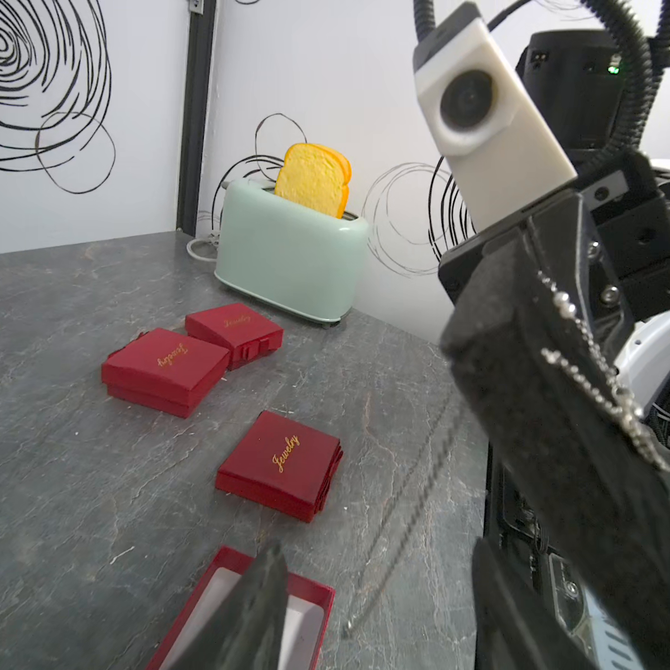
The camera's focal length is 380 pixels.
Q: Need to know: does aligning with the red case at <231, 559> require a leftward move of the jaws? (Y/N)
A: Y.
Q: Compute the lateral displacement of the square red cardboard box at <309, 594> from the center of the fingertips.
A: Close to 1.8 inches to the left.
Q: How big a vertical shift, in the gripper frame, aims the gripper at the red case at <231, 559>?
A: The red case at <231, 559> is 5.8 inches down.
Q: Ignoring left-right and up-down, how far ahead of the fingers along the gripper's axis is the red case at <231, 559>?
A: Still 3.9 inches.
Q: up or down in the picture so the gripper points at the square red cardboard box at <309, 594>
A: It has to go down to point at the square red cardboard box at <309, 594>.
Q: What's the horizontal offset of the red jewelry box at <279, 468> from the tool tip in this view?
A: Probably 3.4 inches to the left.
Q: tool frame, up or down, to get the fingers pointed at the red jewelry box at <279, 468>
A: For pointing at the red jewelry box at <279, 468>, the required vertical shift in the tool frame is down.
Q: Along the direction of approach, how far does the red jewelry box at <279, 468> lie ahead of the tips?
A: Something like 7.1 inches.
